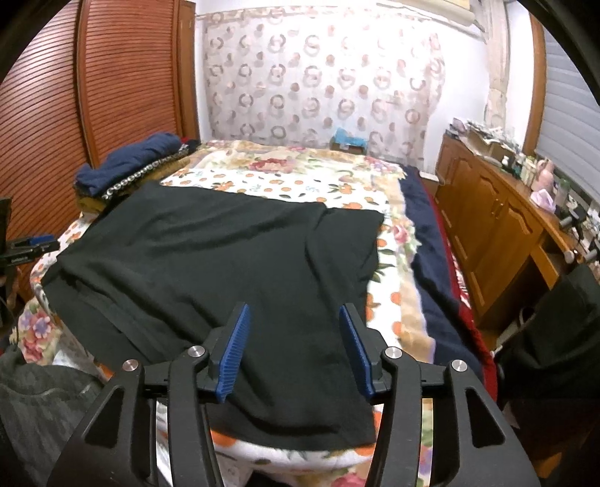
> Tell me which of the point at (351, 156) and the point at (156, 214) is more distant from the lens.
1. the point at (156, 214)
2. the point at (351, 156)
2
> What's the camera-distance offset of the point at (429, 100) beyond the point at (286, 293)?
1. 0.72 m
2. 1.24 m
2
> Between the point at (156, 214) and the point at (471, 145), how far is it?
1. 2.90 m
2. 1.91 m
2
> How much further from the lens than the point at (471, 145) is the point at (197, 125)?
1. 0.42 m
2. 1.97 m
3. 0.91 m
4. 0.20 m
3
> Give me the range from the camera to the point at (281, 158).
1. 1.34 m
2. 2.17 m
1
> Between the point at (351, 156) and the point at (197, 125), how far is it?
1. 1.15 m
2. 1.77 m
2
